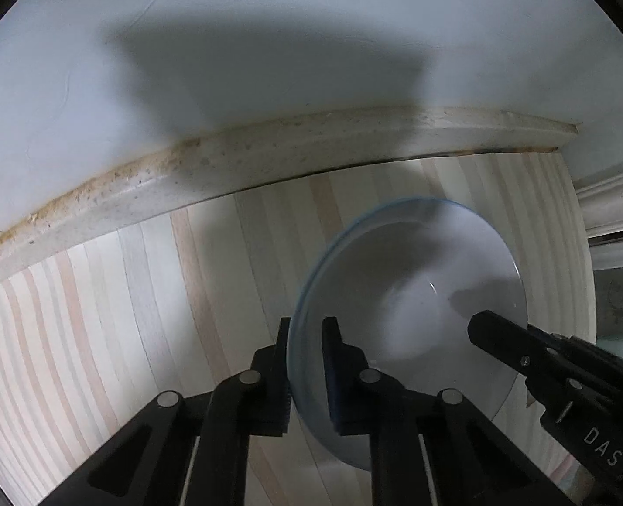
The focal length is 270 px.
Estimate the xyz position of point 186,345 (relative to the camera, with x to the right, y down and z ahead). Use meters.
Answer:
(-0.080, 0.059, 0.149)

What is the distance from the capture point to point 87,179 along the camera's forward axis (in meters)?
0.117

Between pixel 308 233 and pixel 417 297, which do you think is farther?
pixel 308 233

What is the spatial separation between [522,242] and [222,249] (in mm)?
264

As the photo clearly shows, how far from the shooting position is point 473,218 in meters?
0.114

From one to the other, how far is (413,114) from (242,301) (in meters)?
0.168

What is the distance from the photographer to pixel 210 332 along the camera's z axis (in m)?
0.153

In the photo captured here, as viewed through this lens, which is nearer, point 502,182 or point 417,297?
point 417,297

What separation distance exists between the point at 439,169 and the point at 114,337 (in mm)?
275

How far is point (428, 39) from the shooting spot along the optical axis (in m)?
0.090

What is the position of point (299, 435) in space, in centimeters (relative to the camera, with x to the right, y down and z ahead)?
(-0.8, 12.7, 15.4)

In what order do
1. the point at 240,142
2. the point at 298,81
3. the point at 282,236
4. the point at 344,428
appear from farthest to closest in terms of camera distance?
the point at 282,236 → the point at 240,142 → the point at 298,81 → the point at 344,428

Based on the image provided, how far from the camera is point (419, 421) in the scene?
6.0 centimetres

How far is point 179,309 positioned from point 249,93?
0.437ft

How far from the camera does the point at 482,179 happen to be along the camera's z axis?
19.7 cm

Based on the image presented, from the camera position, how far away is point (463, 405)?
57 millimetres

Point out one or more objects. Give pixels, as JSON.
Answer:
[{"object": "stained white skirting", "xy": [261, 155]}]

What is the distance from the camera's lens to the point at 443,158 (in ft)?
0.627
